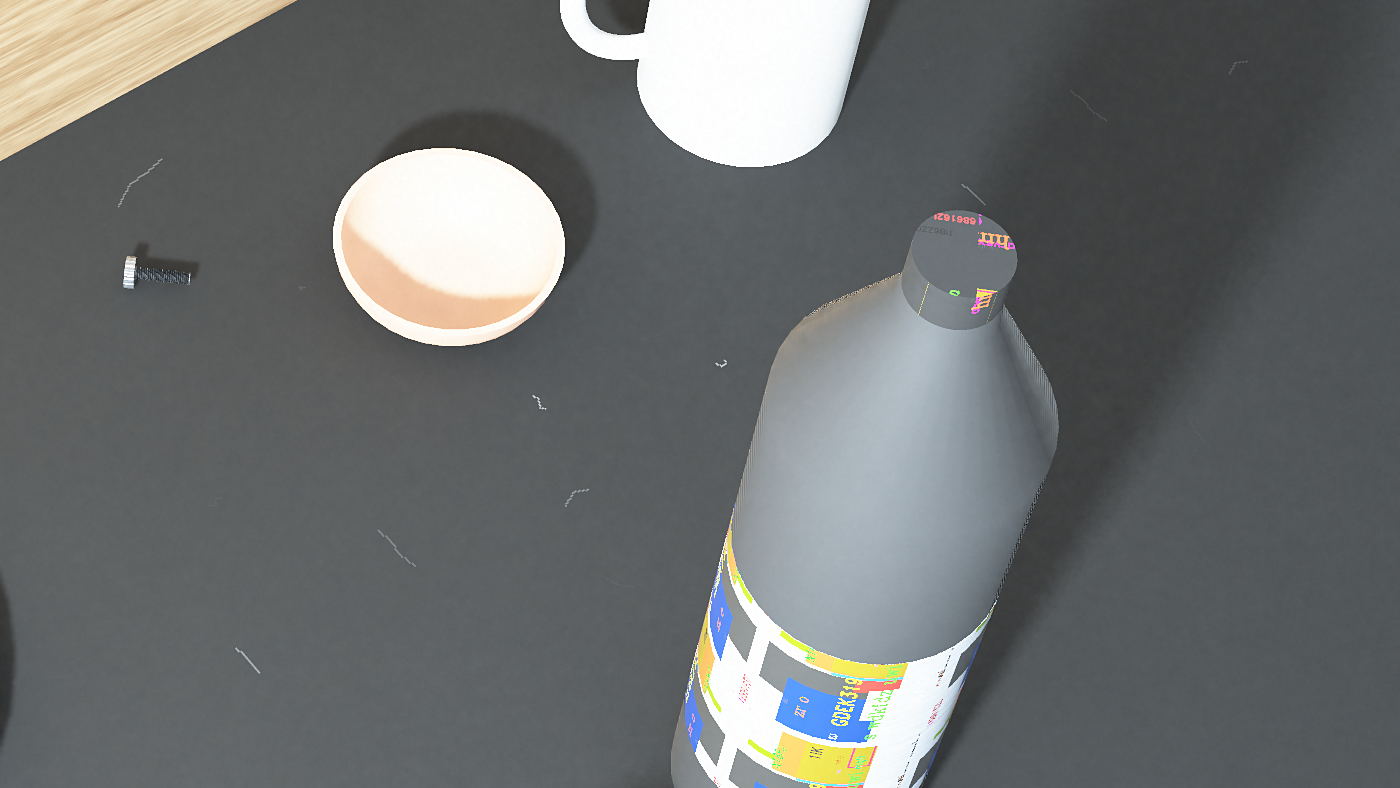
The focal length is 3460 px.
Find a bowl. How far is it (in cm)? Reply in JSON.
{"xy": [448, 246], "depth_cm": 132.2}
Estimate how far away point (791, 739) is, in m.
1.117
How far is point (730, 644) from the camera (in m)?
1.108
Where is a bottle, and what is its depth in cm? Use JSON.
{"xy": [871, 527], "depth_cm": 100.6}
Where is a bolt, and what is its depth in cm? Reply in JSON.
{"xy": [151, 274], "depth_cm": 129.3}
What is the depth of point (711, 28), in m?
1.306
